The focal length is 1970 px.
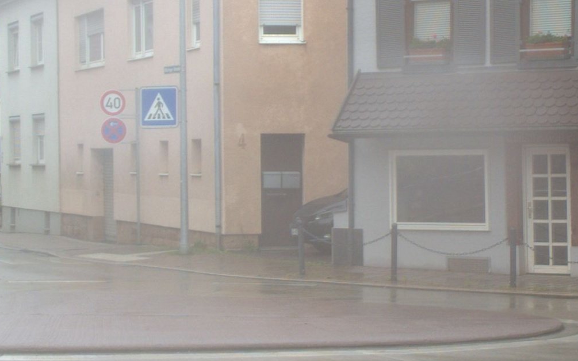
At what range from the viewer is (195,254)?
1734 inches

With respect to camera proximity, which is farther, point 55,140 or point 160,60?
point 55,140

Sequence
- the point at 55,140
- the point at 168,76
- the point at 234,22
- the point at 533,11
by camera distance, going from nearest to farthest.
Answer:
1. the point at 533,11
2. the point at 234,22
3. the point at 168,76
4. the point at 55,140

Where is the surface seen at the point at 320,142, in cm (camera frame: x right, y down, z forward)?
(63, -75, 3888)

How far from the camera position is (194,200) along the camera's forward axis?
41723 millimetres

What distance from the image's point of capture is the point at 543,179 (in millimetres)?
30219

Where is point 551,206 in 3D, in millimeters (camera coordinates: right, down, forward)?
(4753, 472, 35856)

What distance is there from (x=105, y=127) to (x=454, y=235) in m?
20.1

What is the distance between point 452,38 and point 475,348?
15.2 m

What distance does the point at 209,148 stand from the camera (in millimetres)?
40620

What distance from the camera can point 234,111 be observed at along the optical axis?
38.5 metres

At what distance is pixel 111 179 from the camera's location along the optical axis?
162 feet

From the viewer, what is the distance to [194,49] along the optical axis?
41.6 m

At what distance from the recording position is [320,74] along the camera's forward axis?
127ft

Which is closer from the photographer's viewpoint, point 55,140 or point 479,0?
point 479,0

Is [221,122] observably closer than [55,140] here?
Yes

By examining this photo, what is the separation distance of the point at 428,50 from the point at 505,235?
10.3ft

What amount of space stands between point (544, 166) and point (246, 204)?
48.2 ft

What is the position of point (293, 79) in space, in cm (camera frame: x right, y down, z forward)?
(9, -197, 3863)

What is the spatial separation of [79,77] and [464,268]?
76.8 feet

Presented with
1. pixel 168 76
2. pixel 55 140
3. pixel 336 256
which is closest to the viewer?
pixel 336 256

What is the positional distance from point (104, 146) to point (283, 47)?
39.6 ft

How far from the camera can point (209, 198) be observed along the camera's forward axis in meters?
40.5
